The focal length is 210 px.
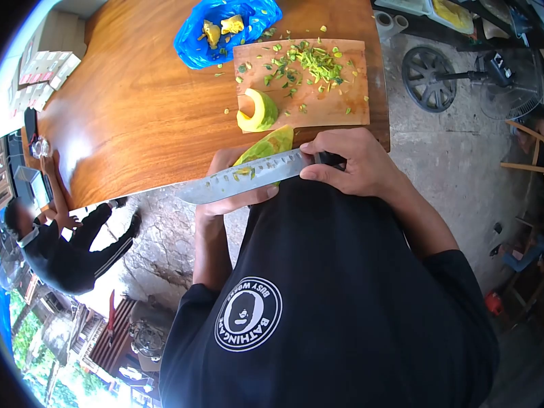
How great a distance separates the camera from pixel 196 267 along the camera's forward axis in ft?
1.123

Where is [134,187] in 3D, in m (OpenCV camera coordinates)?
(-0.538, -0.061, 0.686)

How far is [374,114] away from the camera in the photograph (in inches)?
20.12

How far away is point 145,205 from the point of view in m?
1.711

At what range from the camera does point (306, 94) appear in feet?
1.632

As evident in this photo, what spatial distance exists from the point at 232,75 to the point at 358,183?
1.580 ft

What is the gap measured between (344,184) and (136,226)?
2.142 m

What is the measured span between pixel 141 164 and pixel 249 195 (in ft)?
2.016

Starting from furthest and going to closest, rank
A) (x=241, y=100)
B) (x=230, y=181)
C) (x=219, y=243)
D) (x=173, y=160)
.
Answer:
(x=173, y=160), (x=241, y=100), (x=219, y=243), (x=230, y=181)

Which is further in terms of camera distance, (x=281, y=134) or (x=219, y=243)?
(x=219, y=243)

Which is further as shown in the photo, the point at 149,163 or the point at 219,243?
the point at 149,163

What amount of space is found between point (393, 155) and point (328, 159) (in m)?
1.315

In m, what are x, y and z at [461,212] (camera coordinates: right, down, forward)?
(1.836, 0.086, 1.417)

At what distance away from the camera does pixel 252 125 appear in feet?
1.647

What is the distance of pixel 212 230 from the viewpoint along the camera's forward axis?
0.318m

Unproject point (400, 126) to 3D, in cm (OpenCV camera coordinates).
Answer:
(88.6, -55.0, 119.0)

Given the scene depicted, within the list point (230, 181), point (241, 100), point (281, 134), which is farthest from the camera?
point (241, 100)

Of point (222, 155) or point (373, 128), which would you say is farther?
point (373, 128)

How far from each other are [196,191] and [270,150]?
103mm

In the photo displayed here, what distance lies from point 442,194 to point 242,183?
1.878 m

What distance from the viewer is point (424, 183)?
1349 millimetres

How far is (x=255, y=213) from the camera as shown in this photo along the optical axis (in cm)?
35.3

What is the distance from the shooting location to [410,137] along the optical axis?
120.6 centimetres
